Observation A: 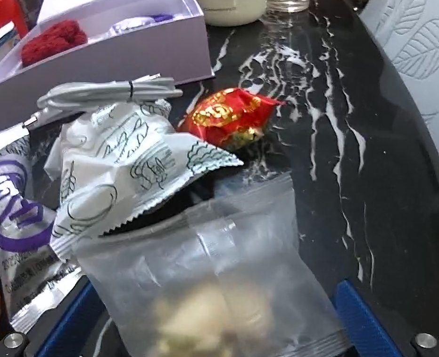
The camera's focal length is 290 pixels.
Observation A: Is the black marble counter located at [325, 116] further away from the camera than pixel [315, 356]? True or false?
True
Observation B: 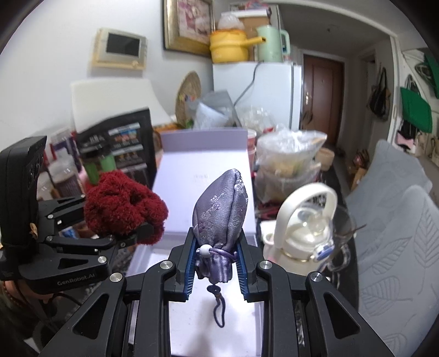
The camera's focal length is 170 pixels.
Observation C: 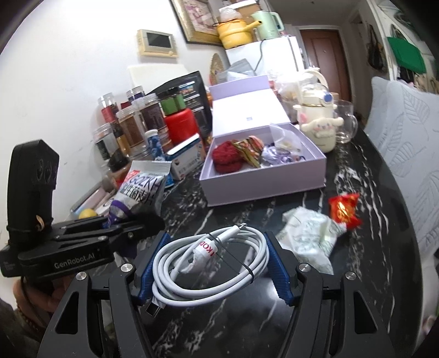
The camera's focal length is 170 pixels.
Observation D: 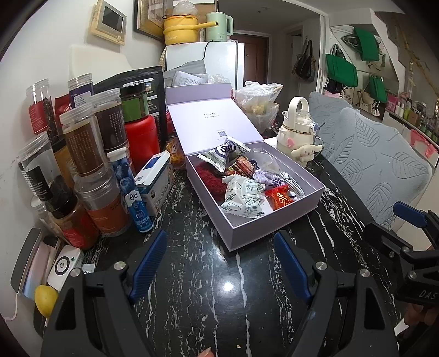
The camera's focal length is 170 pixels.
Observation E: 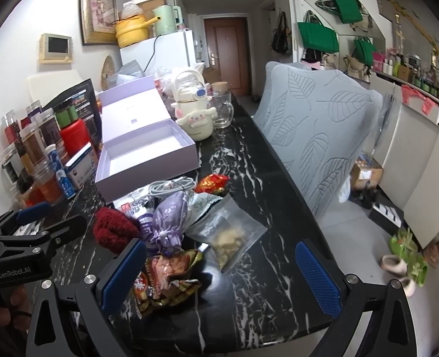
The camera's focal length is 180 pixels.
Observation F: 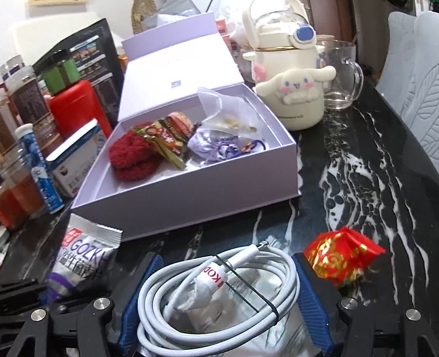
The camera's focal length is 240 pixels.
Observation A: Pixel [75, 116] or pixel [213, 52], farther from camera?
Pixel [213, 52]
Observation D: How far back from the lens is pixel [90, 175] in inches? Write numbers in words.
Eight inches
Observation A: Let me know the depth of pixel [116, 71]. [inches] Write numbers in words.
Nine inches
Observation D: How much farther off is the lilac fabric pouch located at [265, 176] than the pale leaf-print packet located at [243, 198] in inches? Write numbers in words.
Three inches
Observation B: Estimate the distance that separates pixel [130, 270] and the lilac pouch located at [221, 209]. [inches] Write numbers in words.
Ten inches
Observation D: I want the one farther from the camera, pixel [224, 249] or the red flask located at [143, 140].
The red flask located at [143, 140]
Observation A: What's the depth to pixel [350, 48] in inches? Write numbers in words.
Eleven inches
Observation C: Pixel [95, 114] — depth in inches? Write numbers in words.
Seventeen inches
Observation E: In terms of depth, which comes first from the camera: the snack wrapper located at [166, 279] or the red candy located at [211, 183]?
The snack wrapper
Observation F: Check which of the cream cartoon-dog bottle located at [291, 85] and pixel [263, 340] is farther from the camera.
The cream cartoon-dog bottle located at [291, 85]
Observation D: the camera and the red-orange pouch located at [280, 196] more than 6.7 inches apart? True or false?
True
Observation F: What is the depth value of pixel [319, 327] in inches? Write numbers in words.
Three inches
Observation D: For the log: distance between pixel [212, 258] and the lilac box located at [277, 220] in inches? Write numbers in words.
Five inches
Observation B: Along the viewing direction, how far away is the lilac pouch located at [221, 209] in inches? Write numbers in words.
Four inches
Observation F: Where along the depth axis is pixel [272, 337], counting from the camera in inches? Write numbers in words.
Four inches
